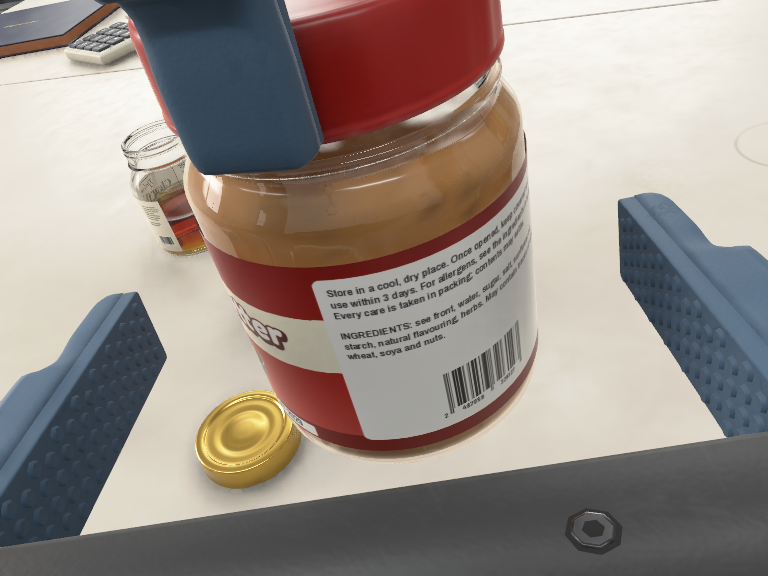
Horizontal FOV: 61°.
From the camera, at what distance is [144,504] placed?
0.356 metres

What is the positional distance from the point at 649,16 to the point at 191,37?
0.752 meters

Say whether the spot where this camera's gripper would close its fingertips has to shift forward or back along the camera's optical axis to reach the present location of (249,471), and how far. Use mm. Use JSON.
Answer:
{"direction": "forward", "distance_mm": 190}

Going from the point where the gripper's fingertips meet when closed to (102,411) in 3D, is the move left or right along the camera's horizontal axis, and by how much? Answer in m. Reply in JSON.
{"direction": "left", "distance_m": 0.054}

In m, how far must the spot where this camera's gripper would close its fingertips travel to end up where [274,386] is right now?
0.042

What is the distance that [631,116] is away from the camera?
1.843 feet

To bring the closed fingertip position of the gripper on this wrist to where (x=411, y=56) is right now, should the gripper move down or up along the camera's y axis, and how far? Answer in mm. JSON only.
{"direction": "up", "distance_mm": 36}

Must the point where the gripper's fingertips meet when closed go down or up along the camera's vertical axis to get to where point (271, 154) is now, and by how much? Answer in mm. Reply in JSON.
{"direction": "up", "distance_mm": 19}

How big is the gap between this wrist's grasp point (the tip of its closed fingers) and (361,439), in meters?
0.039

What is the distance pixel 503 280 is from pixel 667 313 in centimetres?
3.5

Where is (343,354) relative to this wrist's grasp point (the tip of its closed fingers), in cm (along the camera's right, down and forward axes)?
(-0.7, 1.6, -1.3)

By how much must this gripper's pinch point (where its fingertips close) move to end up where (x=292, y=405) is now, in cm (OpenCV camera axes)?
(-2.2, 3.1, 1.3)

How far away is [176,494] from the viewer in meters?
0.357

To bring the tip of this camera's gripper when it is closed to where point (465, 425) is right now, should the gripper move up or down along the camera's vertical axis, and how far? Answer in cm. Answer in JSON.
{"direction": "down", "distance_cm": 3.5}

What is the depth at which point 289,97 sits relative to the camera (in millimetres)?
94

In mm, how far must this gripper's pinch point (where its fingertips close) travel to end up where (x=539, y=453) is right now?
211

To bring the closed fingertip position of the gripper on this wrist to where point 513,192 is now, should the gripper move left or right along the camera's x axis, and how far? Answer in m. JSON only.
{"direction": "right", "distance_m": 0.028}

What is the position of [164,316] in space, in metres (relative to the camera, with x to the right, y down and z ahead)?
(-0.163, 0.021, 0.483)

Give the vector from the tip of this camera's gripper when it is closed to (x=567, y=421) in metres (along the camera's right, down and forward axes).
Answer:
(0.097, 0.071, 0.187)
